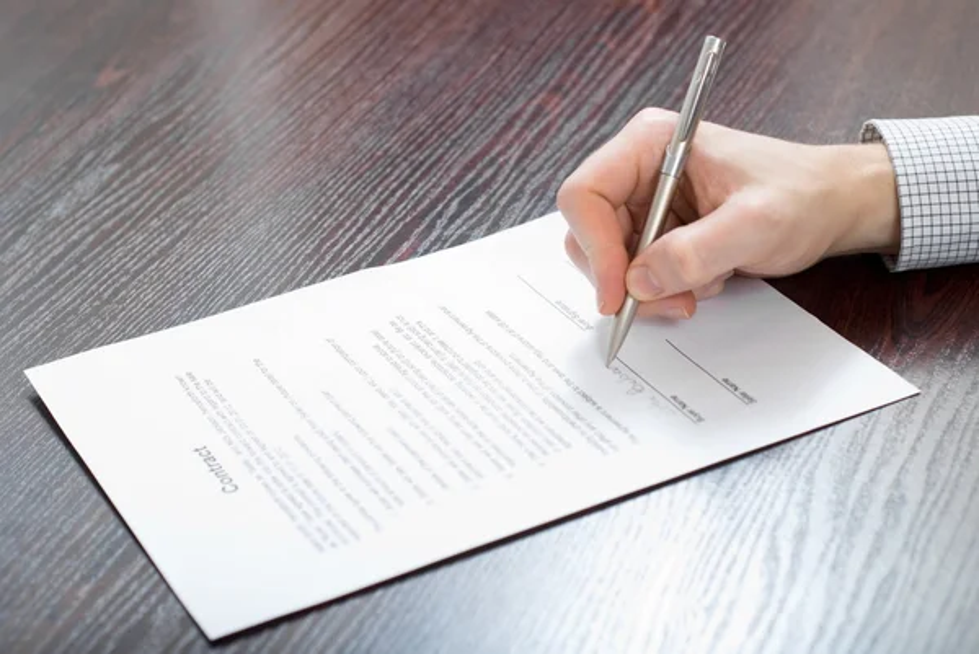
Question: What's the distance between the document at x=426, y=416 and the ballpoint pen at x=671, y=176?
A) 130 mm
B) 64 mm
C) 31 mm
Answer: A

Question: Length of the document at x=426, y=416 (longest side)?
A) 2462 mm
B) 1177 mm
C) 563 mm
D) 269 mm
Answer: D

